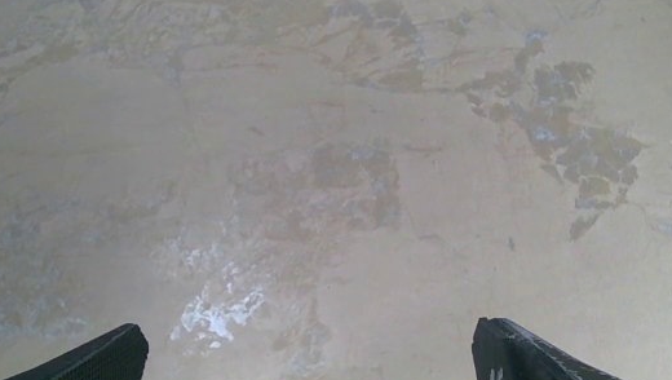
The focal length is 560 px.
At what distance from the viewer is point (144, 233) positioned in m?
0.462

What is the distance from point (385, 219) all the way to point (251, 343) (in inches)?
5.93

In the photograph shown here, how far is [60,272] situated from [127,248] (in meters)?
0.056

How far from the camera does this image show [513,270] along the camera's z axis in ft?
1.501

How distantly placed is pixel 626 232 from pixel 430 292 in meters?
0.181

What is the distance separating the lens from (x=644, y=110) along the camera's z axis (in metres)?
0.514

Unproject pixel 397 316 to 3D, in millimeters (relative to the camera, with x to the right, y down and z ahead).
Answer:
(50, 102, 442)

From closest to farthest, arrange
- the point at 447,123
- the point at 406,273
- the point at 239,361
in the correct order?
the point at 239,361 < the point at 406,273 < the point at 447,123

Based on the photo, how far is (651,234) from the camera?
1.547 feet

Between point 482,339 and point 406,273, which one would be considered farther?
point 406,273

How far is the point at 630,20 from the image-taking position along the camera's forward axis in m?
0.548

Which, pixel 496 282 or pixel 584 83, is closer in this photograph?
pixel 496 282

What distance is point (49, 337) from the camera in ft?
1.411

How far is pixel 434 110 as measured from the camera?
50.8cm

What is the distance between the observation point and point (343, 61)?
20.63 inches

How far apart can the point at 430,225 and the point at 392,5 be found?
0.221m

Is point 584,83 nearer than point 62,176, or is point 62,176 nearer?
point 62,176

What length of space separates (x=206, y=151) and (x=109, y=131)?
0.088 metres

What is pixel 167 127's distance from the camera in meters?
0.496

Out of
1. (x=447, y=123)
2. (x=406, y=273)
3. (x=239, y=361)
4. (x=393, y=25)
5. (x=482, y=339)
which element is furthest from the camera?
(x=393, y=25)

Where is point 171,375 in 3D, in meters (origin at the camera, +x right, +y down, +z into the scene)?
(-0.128, 0.144, 0.422)

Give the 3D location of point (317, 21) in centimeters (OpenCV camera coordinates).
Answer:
(-1.7, -15.8, 53.8)

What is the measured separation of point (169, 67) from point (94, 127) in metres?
0.085
